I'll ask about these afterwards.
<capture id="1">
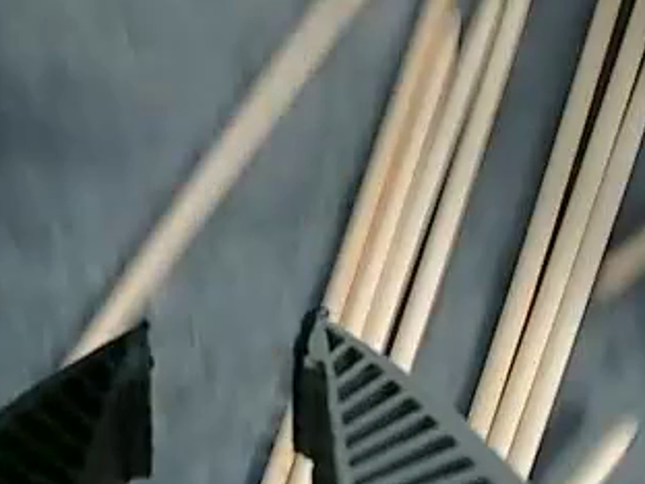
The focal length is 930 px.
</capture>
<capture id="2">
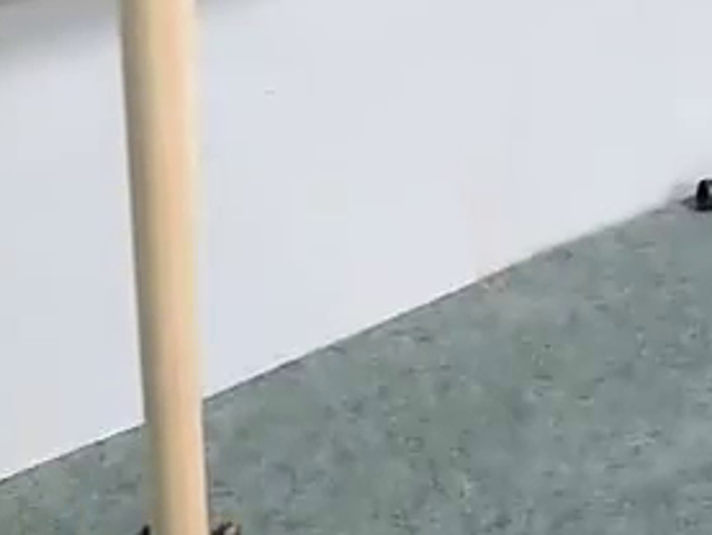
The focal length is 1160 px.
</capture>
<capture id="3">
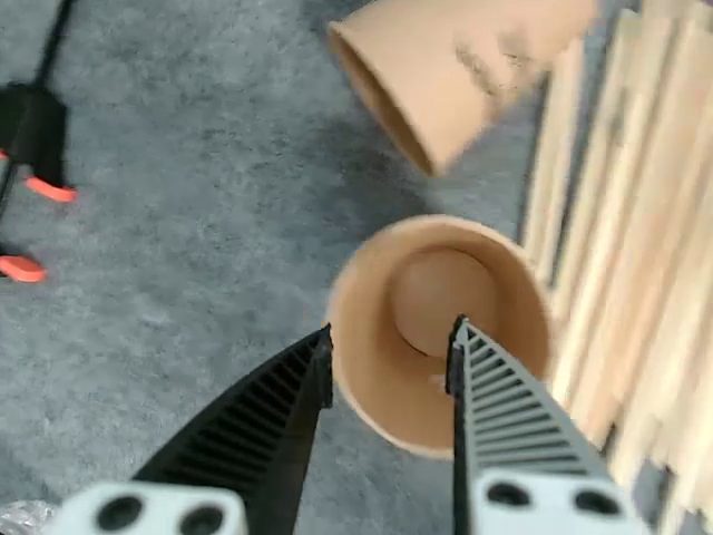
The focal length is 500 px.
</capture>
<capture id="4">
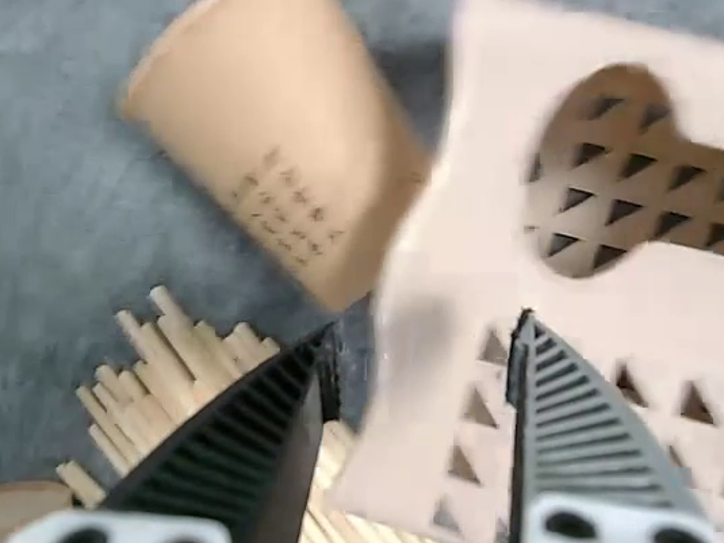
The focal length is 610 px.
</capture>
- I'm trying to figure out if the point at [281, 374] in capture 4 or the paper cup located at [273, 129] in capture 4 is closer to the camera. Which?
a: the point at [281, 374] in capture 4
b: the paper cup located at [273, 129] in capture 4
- a
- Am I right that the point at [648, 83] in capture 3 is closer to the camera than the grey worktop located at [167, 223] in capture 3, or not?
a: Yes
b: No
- a
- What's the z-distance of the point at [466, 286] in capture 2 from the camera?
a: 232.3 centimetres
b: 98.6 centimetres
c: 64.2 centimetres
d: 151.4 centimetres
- c
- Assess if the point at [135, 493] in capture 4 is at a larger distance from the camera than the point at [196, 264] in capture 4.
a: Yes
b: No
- b
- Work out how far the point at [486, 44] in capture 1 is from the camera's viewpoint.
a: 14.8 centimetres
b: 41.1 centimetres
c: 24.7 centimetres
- c
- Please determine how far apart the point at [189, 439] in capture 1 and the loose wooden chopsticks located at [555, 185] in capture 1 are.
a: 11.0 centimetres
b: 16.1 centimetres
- a
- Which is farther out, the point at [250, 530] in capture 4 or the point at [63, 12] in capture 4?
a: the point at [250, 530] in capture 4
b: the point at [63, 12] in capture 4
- b
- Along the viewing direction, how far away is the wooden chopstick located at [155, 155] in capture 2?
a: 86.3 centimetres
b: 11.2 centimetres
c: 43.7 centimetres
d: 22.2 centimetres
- b
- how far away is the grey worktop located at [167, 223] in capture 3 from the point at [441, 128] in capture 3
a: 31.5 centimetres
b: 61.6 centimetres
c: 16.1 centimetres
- c
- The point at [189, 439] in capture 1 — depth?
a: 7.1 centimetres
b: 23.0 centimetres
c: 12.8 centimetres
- b
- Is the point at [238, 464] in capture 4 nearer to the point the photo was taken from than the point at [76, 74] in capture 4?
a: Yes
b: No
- a
